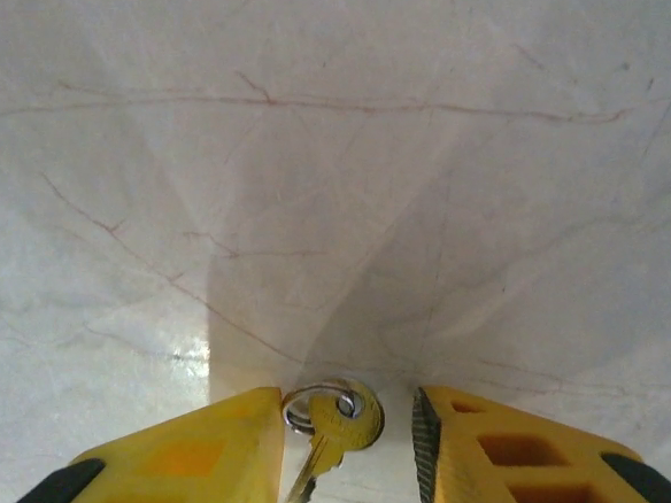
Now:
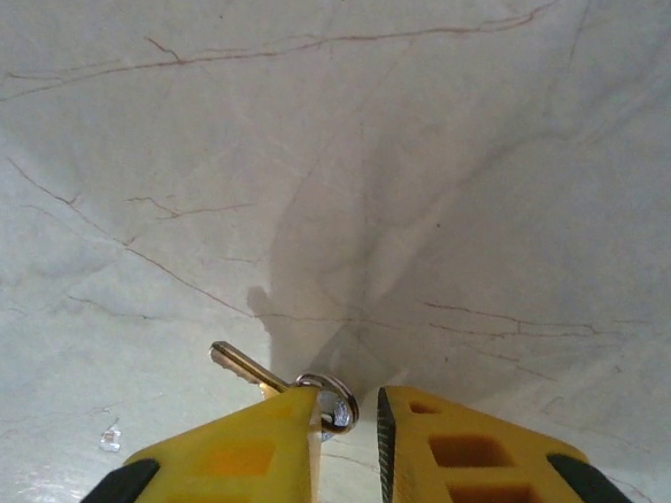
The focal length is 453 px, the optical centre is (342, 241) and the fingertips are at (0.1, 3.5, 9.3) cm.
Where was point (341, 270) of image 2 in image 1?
[403, 323]
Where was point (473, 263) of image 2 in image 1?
[530, 326]
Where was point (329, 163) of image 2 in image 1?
[409, 221]
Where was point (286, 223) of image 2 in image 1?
[355, 274]
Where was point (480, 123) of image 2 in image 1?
[557, 202]
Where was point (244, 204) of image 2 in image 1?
[313, 252]
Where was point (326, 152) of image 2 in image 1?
[409, 210]
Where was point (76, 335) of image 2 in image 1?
[89, 372]
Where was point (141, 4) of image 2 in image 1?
[239, 37]
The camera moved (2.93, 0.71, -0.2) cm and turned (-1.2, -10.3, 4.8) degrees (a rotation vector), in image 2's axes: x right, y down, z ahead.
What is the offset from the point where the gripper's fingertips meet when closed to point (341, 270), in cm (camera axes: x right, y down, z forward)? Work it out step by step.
In image 1: (403, 323)
Lens distortion: small
Without the rotation = (403, 323) rotated by (1.2, 10.3, -4.8) degrees = (495, 307)
Parallax in x = 495 - 341 = 154 px
Pixels from centre = 495 - 342 = 153 px
Depth = (focal length * move right - pixels from centre * move ahead) / parallax = (453 * 2.93 - 153 * (-0.2)) / 154 = (1327.29 - (-30.6)) / 154 = 1357.89 / 154 = 8.8 cm
Right of the camera = (x - centre x) * depth / focal length = (341 - 342) * 8.8 / 453 = 0.0 cm
Down from the camera = (y - centre y) * depth / focal length = (270 - 241) * 8.8 / 453 = 0.6 cm
Offset = (right, down, depth) - fingertips = (0.0, 0.6, 8.8) - (0.1, 3.5, 9.3) = (-0.1, -2.9, -0.5) cm
Between the fingers? no
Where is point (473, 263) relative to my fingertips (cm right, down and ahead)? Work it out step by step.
In image 1: (530, 326)
Lens distortion: small
Without the rotation = (530, 326) rotated by (1.2, 10.3, -4.8) degrees = (640, 303)
Parallax in x = 640 - 473 = 167 px
Pixels from centre = 640 - 342 = 298 px
Depth = (focal length * move right - pixels from centre * move ahead) / parallax = (453 * 2.93 - 298 * (-0.2)) / 167 = (1327.29 - (-59.6)) / 167 = 1386.89 / 167 = 8.3 cm
Right of the camera = (x - centre x) * depth / focal length = (473 - 342) * 8.3 / 453 = 2.4 cm
Down from the camera = (y - centre y) * depth / focal length = (263 - 241) * 8.3 / 453 = 0.4 cm
Offset = (right, down, depth) - fingertips = (2.4, 0.4, 8.3) - (0.1, 3.5, 9.3) = (2.3, -3.1, -1.0) cm
Between the fingers? no
